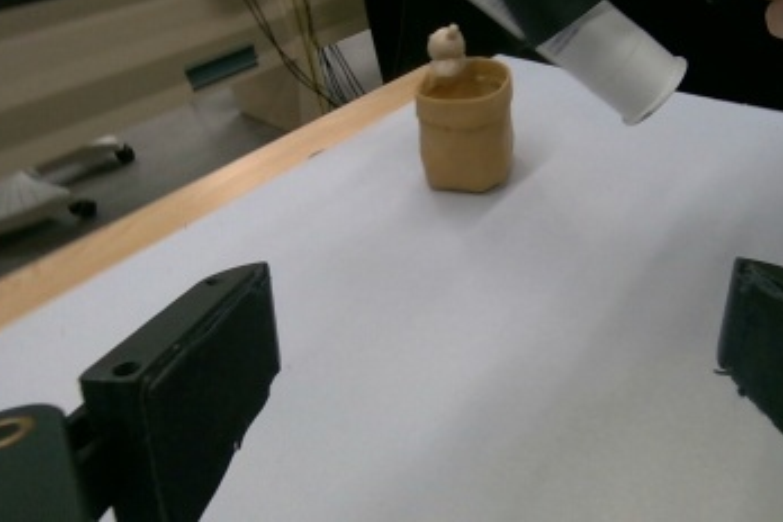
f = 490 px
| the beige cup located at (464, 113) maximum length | 4in |
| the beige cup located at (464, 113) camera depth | 13in |
